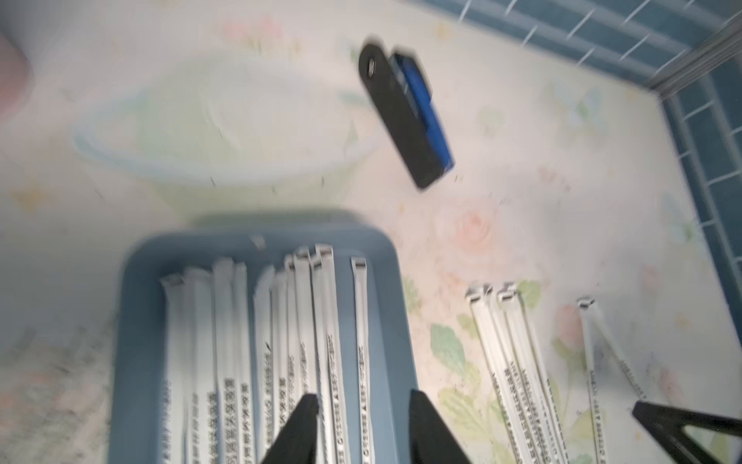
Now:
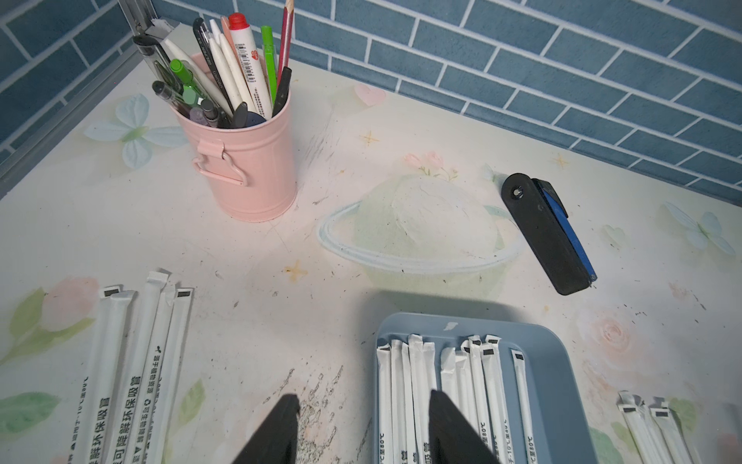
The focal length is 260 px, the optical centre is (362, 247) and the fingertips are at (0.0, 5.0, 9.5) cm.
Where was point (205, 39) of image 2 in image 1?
out of view
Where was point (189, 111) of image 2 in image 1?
out of view
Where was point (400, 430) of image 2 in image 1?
[194, 372]
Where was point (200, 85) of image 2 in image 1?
out of view
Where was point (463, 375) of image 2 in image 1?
[283, 295]
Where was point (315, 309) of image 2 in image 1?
[70, 246]
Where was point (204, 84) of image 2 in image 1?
out of view
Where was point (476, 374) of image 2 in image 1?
[300, 292]
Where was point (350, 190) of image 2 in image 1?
[131, 76]
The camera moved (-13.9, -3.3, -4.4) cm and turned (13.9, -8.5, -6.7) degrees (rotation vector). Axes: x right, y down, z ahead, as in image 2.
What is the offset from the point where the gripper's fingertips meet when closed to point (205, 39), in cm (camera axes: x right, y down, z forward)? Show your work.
Same point in image 1: out of view, so can't triangulate
Depth by eye ≈ 20.6 cm
Right of the camera ≈ -12.4 cm
Down from the camera ≈ -15.5 cm
Offset = (right, down, depth) - fingertips = (-12.4, -15.5, 20.6) - (0.0, 5.0, 9.5) = (-12.4, -20.5, 11.1) cm
Is that point where the fingertips would close? no
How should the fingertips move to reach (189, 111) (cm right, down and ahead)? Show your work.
Same point in image 1: out of view, so can't triangulate
Depth by eye ≈ 19.4 cm
Right of the camera ≈ -12.9 cm
Down from the camera ≈ -9.5 cm
Offset = (right, down, depth) - fingertips = (-12.9, -9.5, 19.4) - (0.0, 5.0, 9.5) = (-12.9, -14.5, 9.9) cm
Is that point where the fingertips would close? no
